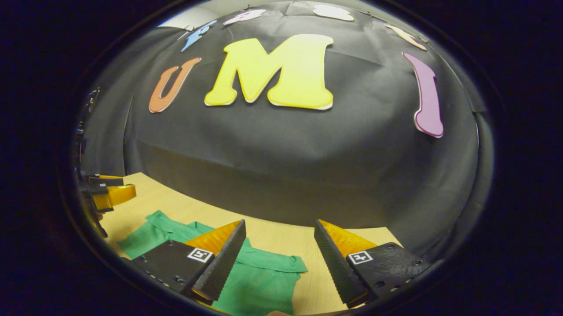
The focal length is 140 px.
line length the black cloth wall at (308,158) to the spot at pixel (267,161): 91 millimetres.
camera-to-spot at pixel (291,158) distance: 301 millimetres.
depth at the table at (286,239): 313 millimetres.
the black cloth wall at (308,158) range from camera: 295 millimetres.
the spot at pixel (356,224) depth (from camera): 349 millimetres.
the spot at pixel (332,104) camera depth: 273 millimetres.
